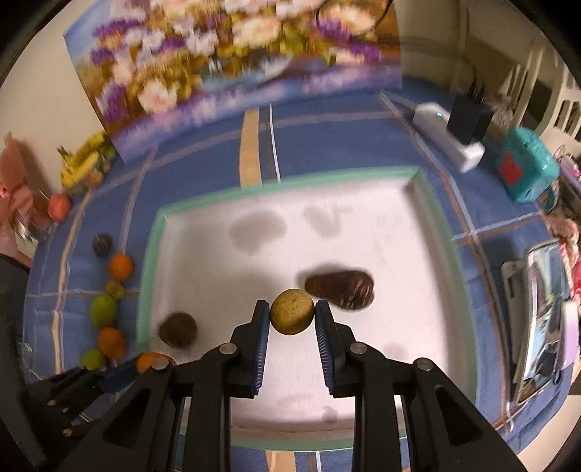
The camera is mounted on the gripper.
<question>If a tool sweeps the small yellow-brown round fruit at (x=292, y=316) leftward in the camera image, does the small yellow-brown round fruit at (x=292, y=316) get closer to the power strip?
a) no
b) yes</question>
<answer>a</answer>
<question>For an observer opposite the camera and looking at it, does the power strip appear to the right of the small yellow-brown round fruit at (x=292, y=316)?
a) no
b) yes</question>
<answer>a</answer>
<question>Suppose the image is mirrored top-to-bottom; is the power strip then positioned higher in it than the small yellow-brown round fruit at (x=292, y=316)?
a) no
b) yes</question>
<answer>a</answer>
<question>A robot reported the small yellow-brown round fruit at (x=292, y=316) as the less distant object compared with the power strip. Was that report accurate?
a) yes
b) no</question>
<answer>a</answer>
